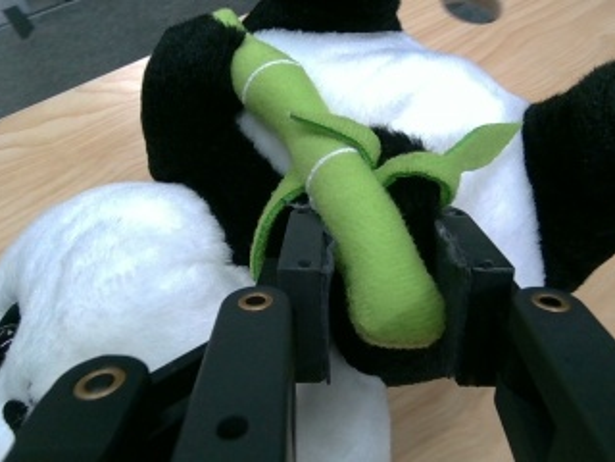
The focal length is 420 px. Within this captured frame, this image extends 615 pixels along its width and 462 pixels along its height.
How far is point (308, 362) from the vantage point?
0.08 metres

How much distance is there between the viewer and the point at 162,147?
13.1cm

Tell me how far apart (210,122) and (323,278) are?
73 millimetres

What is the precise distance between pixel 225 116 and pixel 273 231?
51 mm

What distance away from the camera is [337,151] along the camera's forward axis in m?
0.10

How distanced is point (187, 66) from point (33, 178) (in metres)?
0.18

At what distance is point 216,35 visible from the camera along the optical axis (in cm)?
11.8

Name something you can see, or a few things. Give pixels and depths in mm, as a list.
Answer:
- green bamboo stalk (350,210): 90 mm

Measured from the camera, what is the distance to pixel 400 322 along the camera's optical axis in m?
0.08

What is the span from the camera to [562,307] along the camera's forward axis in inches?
2.68

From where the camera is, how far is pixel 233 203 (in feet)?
0.41

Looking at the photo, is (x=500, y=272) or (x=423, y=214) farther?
(x=423, y=214)

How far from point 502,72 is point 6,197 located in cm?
32.4

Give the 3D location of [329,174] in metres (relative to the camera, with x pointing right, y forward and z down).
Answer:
(0.005, 0.094, -0.013)

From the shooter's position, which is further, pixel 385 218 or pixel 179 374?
pixel 385 218

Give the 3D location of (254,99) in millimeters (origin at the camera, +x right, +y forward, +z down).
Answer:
(-15, 123, -38)

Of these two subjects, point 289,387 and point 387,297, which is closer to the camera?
point 289,387

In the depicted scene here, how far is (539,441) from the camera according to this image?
0.202 ft
